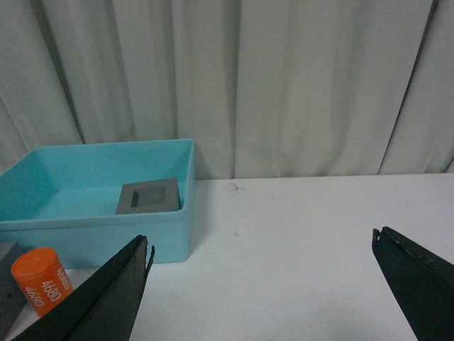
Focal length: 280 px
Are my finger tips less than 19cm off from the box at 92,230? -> No
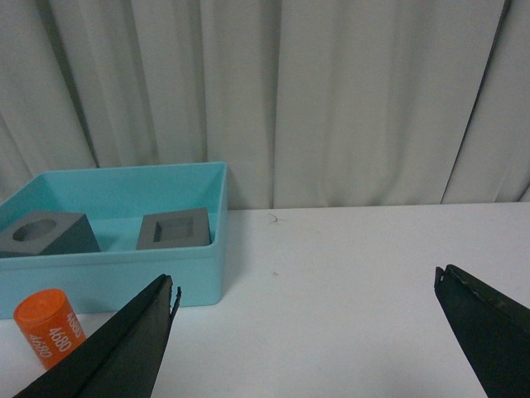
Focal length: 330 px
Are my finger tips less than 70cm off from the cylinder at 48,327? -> Yes
